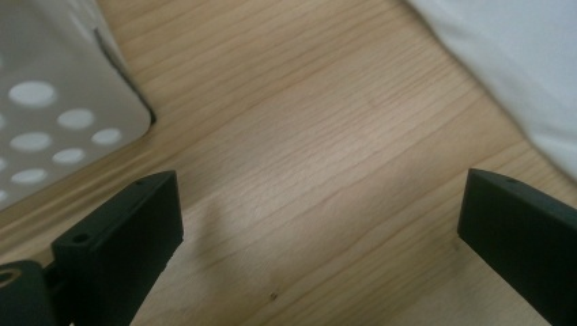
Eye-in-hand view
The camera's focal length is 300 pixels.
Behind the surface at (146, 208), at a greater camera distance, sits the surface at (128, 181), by 4.8 cm.
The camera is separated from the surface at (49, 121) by 8.6 cm.
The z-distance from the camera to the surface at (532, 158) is 11.5 cm.
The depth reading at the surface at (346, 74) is 13.0 cm.
